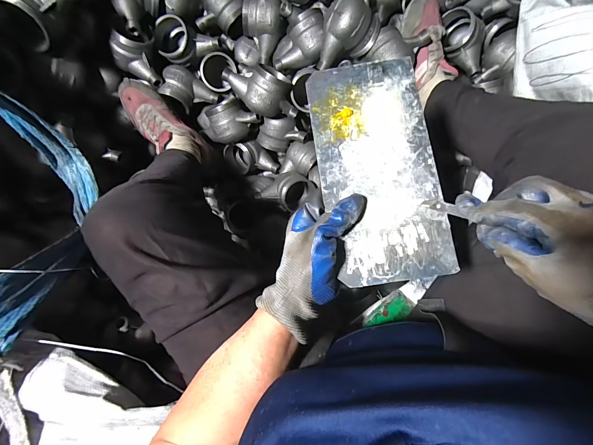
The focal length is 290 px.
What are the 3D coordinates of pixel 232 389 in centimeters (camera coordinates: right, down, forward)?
(-5.8, 15.1, 26.8)

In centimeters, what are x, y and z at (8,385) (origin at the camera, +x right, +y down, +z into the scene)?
(-33.4, 18.9, 34.1)

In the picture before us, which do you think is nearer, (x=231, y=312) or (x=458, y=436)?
(x=458, y=436)

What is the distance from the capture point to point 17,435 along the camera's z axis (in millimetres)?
351

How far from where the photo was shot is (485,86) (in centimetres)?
55.8

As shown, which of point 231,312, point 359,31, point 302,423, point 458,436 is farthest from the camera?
point 359,31

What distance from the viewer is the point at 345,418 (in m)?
0.171

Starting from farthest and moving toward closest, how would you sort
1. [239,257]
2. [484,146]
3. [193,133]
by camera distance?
[193,133] → [484,146] → [239,257]

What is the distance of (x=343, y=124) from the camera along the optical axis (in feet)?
1.037

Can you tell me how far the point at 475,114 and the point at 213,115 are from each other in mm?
472

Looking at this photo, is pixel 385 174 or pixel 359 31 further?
pixel 359 31

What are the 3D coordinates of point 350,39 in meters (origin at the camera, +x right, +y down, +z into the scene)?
(0.095, -0.323, 0.519)

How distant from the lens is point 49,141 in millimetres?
431

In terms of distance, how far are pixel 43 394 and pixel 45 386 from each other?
1.0cm

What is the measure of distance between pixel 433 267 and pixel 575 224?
0.113 metres

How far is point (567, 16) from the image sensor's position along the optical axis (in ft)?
1.213

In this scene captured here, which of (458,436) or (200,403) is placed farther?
(200,403)

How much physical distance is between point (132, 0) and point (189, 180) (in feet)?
1.229

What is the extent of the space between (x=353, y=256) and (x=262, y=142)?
46.3 cm

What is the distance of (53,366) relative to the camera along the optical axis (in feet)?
1.203

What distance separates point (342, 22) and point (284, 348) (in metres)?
0.514

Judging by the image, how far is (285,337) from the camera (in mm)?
280

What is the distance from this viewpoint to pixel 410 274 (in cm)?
28.8
